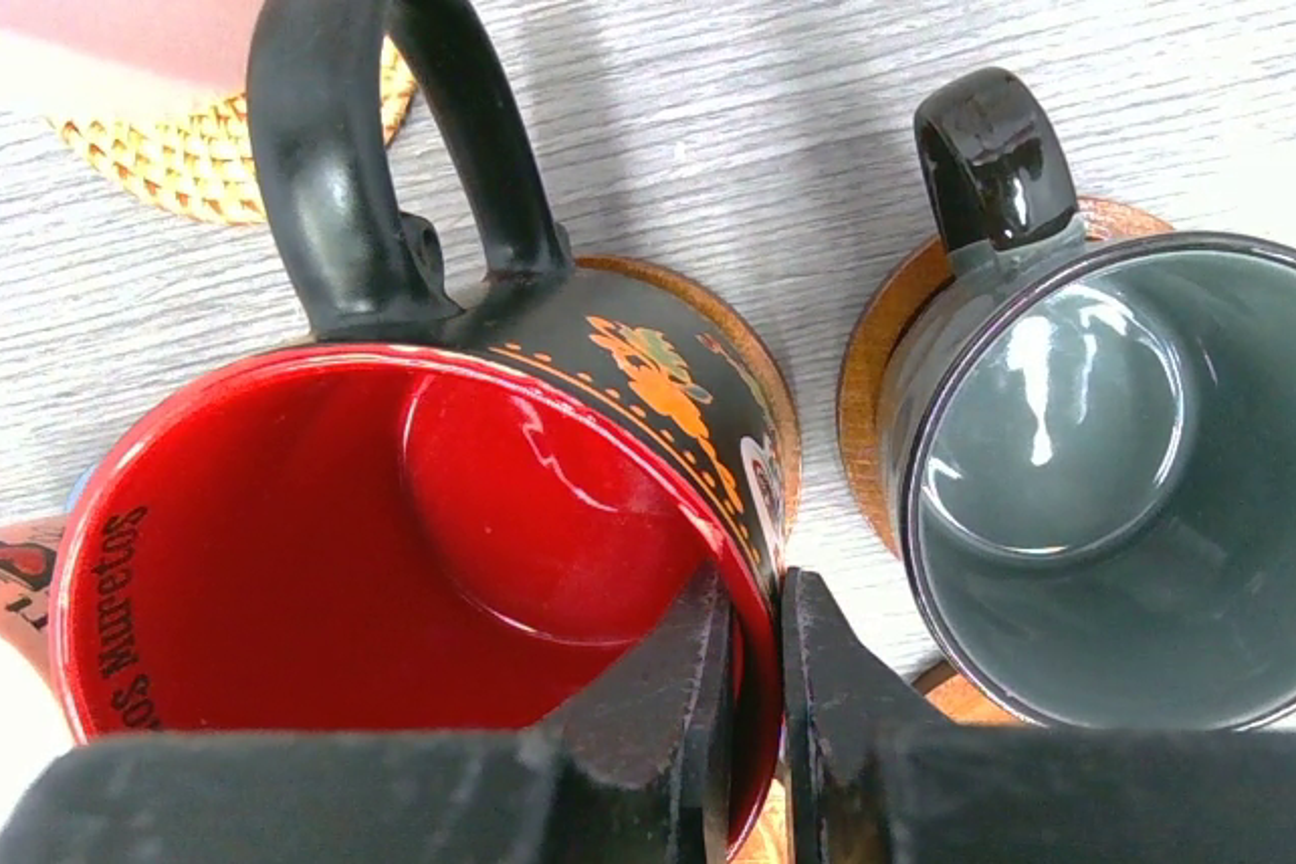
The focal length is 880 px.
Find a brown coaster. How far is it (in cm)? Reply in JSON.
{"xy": [921, 277], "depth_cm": 21.9}
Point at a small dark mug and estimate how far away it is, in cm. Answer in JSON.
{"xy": [1157, 414], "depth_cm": 22.0}
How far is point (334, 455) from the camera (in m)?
0.168
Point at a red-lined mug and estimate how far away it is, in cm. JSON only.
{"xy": [402, 519], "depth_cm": 19.4}
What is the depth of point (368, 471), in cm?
18.2
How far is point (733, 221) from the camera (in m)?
0.227
